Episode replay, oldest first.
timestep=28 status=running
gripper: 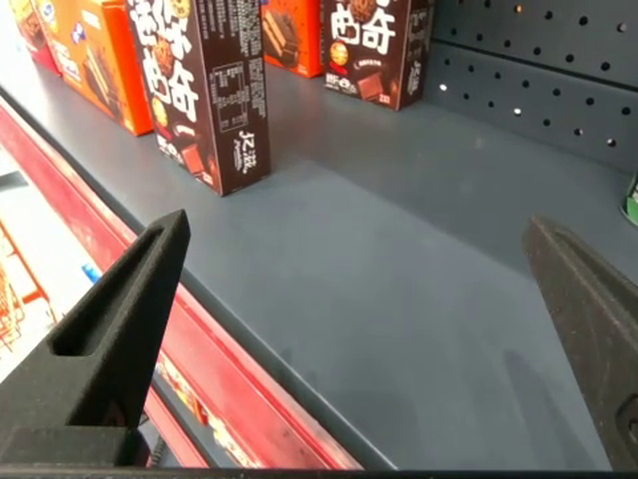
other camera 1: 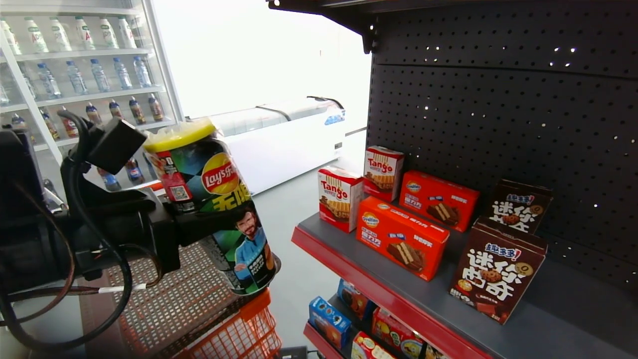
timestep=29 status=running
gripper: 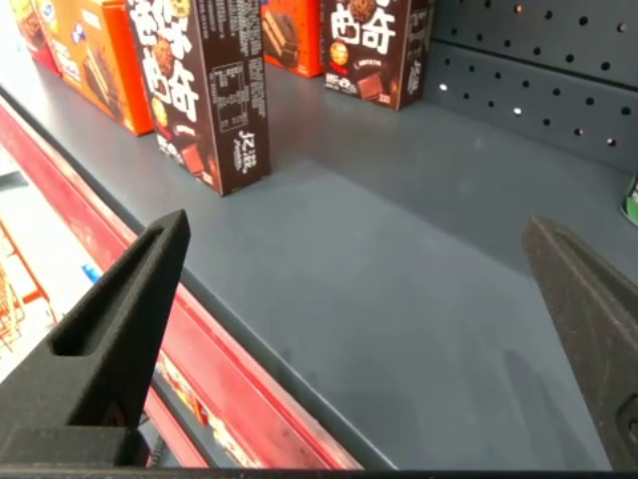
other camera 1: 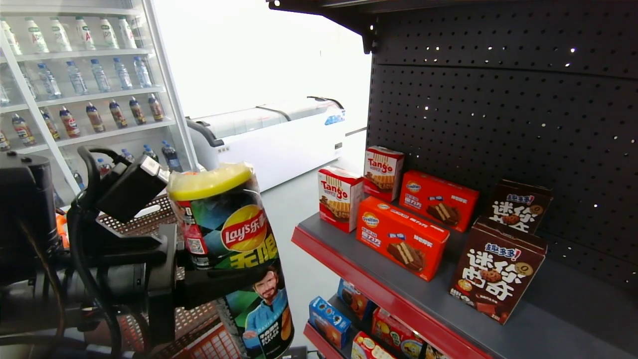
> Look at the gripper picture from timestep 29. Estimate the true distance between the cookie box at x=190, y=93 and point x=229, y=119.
3 cm.
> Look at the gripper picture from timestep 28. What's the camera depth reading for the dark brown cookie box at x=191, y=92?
28 cm.
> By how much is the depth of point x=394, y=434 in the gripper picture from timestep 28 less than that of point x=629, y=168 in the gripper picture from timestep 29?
17 cm.
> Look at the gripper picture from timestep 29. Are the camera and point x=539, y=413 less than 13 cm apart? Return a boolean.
False
